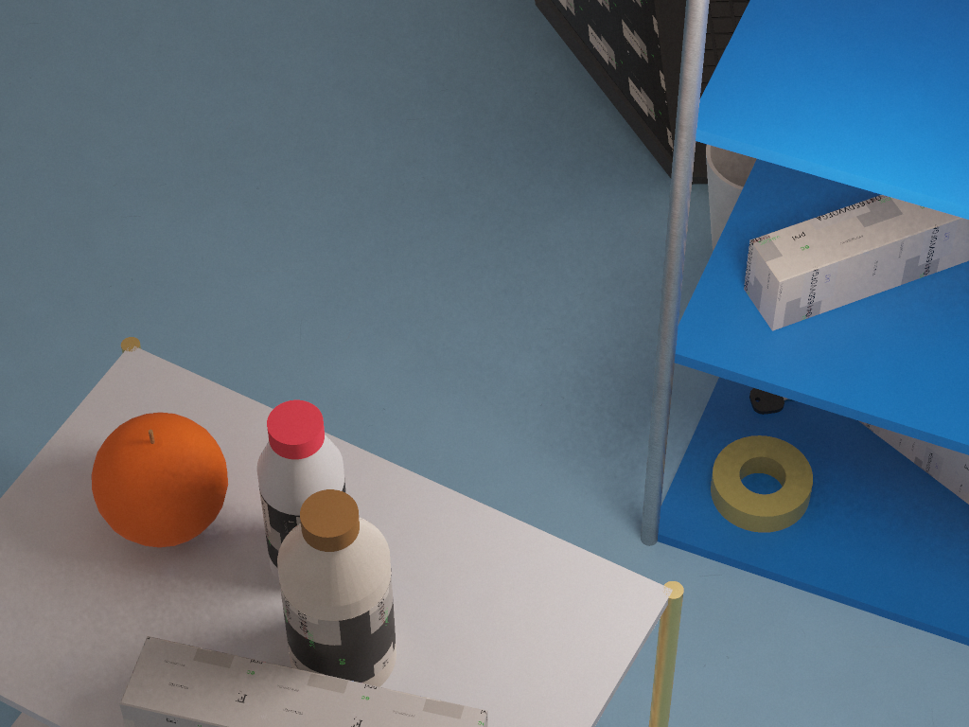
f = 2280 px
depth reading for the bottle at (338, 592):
1.17 m
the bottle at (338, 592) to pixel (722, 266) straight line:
0.40 m
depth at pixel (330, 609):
1.18 m
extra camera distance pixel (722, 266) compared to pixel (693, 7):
0.27 m
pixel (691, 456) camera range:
1.60 m
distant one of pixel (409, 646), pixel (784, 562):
pixel (784, 562)
